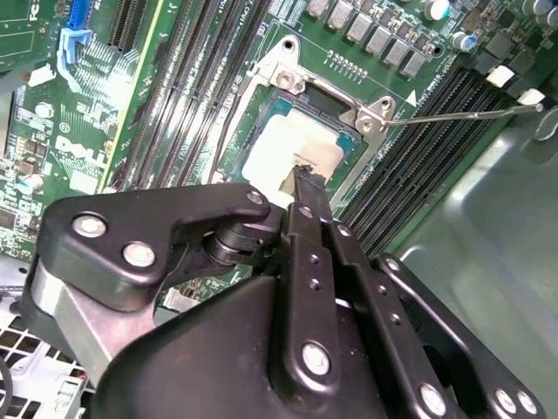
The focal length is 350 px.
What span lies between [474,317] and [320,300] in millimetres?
113

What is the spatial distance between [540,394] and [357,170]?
0.121 meters

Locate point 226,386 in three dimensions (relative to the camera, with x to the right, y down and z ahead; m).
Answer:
(-0.009, 0.030, 0.058)

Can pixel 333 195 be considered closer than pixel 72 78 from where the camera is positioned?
No

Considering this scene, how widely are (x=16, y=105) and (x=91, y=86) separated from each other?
0.040 meters

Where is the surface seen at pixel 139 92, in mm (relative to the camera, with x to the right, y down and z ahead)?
(-58, -47, 143)

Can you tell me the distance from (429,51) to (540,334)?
12.7cm

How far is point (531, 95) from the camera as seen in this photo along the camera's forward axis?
0.500 ft

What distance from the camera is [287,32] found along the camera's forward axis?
15.5 centimetres

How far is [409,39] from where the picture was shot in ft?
0.513

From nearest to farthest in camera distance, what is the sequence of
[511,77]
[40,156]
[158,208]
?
[158,208], [511,77], [40,156]

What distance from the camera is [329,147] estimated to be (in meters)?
0.176

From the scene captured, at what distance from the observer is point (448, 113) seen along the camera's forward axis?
170 mm

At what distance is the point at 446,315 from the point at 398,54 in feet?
0.370

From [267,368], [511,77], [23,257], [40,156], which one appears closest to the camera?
[267,368]

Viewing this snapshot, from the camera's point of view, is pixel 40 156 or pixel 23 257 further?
pixel 23 257

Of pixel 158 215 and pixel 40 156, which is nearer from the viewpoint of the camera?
pixel 158 215

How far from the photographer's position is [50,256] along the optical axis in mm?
67

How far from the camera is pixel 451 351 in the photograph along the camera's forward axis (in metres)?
0.099

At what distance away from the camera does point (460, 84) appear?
0.168 metres

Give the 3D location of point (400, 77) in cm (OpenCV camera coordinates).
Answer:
(5.9, -6.2, 16.6)

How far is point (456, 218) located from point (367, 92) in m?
0.087

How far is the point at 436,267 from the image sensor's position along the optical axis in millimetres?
189
